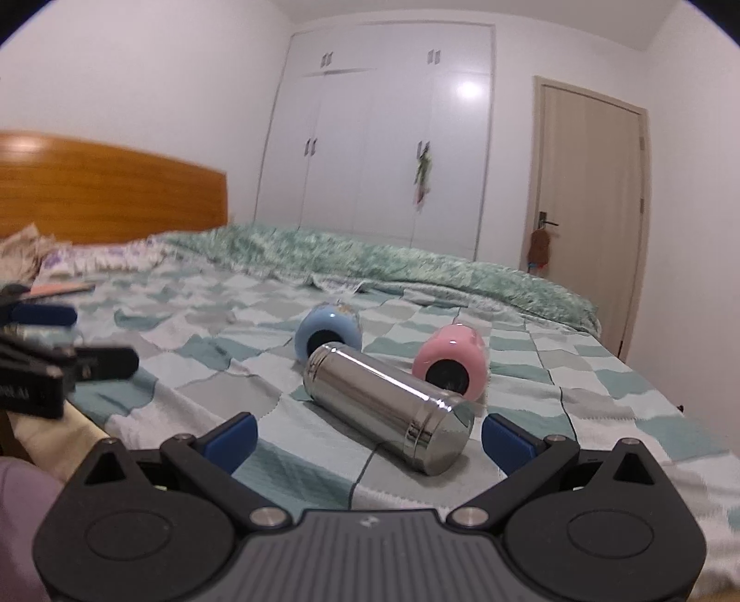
**Question:** Would you say the silver cup at 388,408 is wider than 4 centimetres?
[1] No [2] Yes
**Answer:** [2]

**Question:** Compared with the blue cup at 328,331, is the silver cup at 388,408 closer to the camera or farther from it?
[1] farther [2] closer
**Answer:** [2]

**Question:** Could you check if the pink cup at 451,361 is to the left or right of the blue cup at 328,331 in this image?
[1] right [2] left
**Answer:** [1]

